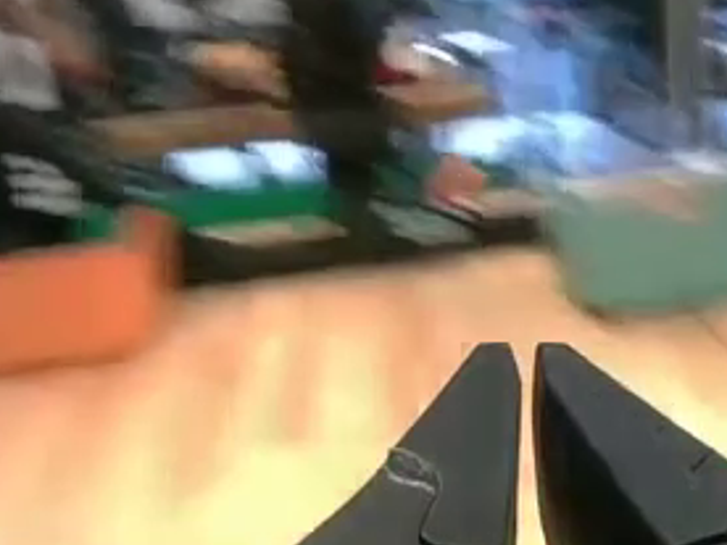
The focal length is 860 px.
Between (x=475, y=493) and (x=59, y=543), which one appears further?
(x=59, y=543)

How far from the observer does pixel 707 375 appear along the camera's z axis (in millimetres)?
504

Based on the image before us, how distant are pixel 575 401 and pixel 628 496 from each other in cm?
1.9

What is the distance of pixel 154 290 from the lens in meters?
0.694

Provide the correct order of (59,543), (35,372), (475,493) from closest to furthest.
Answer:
(475,493), (59,543), (35,372)

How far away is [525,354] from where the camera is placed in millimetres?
567

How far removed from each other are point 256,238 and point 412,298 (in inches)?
6.81

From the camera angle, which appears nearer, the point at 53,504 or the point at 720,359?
the point at 53,504

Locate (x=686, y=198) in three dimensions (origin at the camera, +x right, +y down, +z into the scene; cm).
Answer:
(21.7, -5.0, 55.4)

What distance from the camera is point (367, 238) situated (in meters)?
0.778

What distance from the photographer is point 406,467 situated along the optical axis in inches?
2.85

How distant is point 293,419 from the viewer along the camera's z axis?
53.6 cm

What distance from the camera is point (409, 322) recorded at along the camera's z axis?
0.657 m

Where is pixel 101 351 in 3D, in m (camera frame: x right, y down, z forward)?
(-0.186, 0.056, 0.641)

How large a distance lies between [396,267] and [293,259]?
9.3 cm

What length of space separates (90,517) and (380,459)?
0.500ft

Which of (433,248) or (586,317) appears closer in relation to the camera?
(586,317)

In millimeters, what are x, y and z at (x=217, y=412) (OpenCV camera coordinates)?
(-91, 88, 560)

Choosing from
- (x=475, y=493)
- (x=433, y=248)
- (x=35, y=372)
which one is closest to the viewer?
(x=475, y=493)

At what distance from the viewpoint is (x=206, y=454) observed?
51.0 centimetres

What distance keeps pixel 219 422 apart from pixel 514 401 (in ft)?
1.569

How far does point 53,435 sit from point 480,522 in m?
0.544

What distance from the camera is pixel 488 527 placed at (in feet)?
0.204
